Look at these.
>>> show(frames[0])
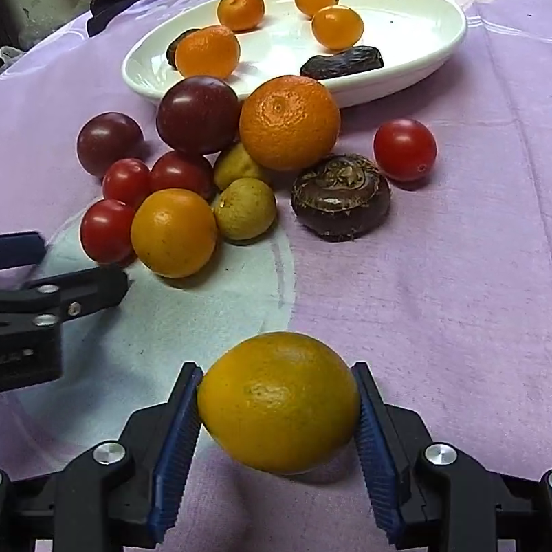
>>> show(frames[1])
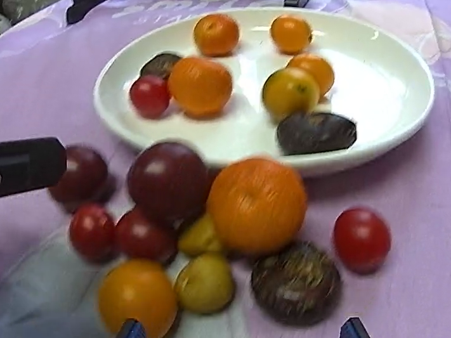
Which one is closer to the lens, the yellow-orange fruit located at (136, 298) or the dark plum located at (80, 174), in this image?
From the camera's viewpoint, the closer of the yellow-orange fruit located at (136, 298) and the dark plum located at (80, 174) is the yellow-orange fruit.
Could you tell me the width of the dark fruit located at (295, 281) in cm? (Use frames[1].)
Edge to edge, the dark fruit located at (295, 281) spans 3.8 cm.
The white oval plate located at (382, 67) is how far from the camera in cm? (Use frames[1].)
The z-distance from the camera to the white oval plate located at (382, 67) is 30.3 cm.
